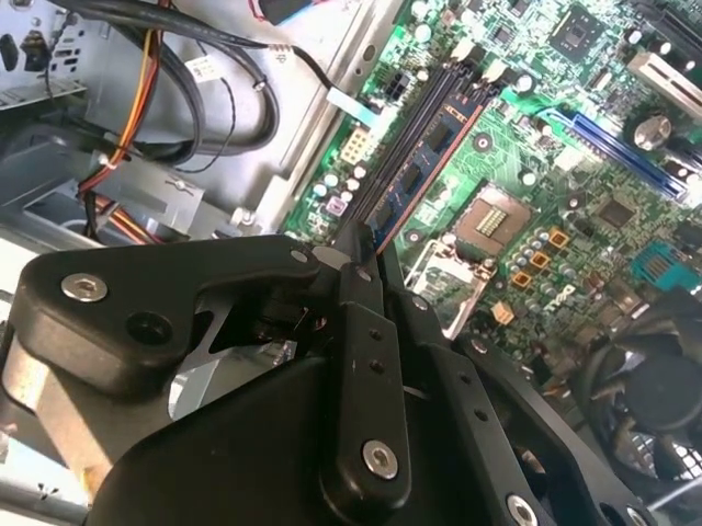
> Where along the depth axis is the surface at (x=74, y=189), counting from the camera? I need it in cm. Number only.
24.2
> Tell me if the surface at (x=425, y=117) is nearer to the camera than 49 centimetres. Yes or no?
Yes
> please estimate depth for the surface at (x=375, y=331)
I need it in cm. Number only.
9.3
